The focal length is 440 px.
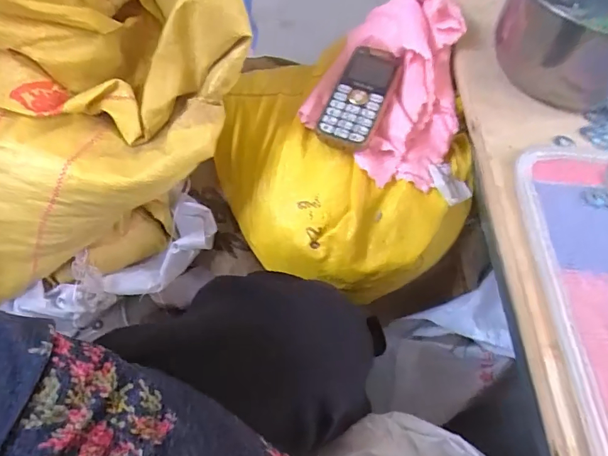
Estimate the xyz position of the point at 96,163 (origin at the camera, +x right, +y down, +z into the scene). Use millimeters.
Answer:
(-186, -58, 396)

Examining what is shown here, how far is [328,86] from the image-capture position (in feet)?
1.607

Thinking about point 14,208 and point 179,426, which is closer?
point 179,426

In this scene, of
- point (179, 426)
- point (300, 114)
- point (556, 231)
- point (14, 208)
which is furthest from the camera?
point (300, 114)

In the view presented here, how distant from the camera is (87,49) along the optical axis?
1.390 feet

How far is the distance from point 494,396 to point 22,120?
56.8 cm

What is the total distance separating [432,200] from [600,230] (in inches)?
5.95

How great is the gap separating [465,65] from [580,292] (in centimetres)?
26.6

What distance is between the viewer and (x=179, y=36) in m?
0.432

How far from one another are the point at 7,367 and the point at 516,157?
0.407 m

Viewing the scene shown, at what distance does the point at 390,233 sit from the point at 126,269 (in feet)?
1.041

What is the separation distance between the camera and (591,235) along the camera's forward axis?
351 millimetres

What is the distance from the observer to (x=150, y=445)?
0.818 ft

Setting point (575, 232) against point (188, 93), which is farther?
point (188, 93)

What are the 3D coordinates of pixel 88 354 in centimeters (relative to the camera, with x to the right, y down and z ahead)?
(-13.9, 8.2, 28.5)

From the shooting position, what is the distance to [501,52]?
0.463 meters

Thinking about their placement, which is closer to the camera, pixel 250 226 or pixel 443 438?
pixel 443 438

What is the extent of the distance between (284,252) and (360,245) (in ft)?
0.253

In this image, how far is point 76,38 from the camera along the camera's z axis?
405mm

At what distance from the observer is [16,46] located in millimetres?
370

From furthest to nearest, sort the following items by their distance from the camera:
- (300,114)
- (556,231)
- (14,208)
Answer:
1. (300,114)
2. (14,208)
3. (556,231)

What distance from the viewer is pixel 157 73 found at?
1.428 feet

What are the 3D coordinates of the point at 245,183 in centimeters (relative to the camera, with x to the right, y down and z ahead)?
(-7.2, -5.4, 54.1)
